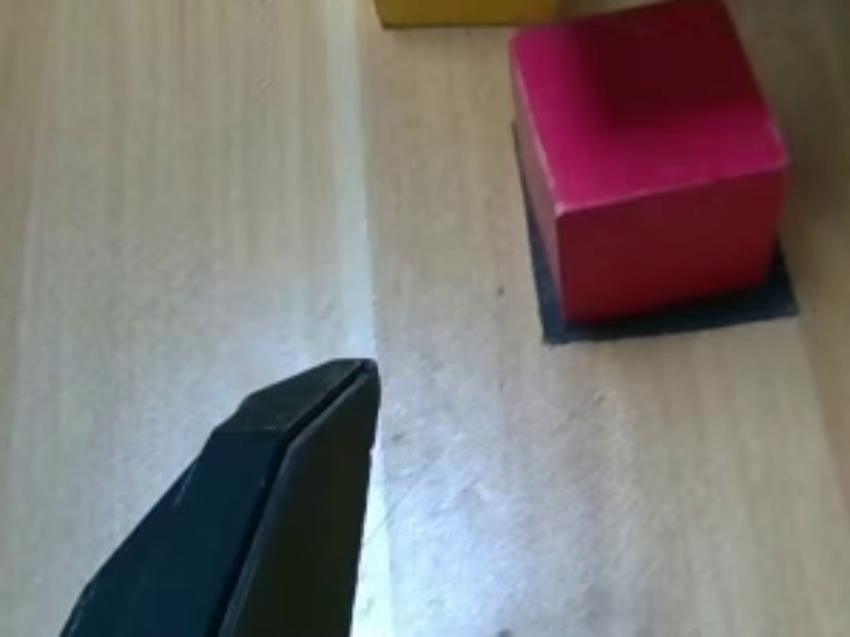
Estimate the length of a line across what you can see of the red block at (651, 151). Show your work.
Actual size: about 5.2 cm
Edges: (624, 12), (682, 302)
Size in the image = sqrt((682 - 624)^2 + (302 - 12)^2) = 296 px
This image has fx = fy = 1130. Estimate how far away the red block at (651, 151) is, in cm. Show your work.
Depth = focal length * actual size / size in the image = 1130 * 5.2 / 296 = 19.9 cm
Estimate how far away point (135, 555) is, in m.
0.086
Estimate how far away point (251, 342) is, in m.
0.209
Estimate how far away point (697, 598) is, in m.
0.187
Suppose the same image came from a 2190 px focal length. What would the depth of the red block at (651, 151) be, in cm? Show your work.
Depth = focal length * actual size / size in the image = 2190 * 5.2 / 296 = 38.5 cm
